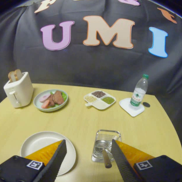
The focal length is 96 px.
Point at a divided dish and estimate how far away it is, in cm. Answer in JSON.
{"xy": [99, 100], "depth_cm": 54.5}
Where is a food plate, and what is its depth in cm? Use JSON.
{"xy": [51, 99], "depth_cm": 50.6}
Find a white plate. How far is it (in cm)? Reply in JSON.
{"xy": [40, 144], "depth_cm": 30.3}
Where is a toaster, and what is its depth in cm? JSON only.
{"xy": [18, 89], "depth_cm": 40.2}
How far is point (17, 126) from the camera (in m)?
0.368
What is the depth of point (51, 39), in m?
0.506
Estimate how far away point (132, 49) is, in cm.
49.2
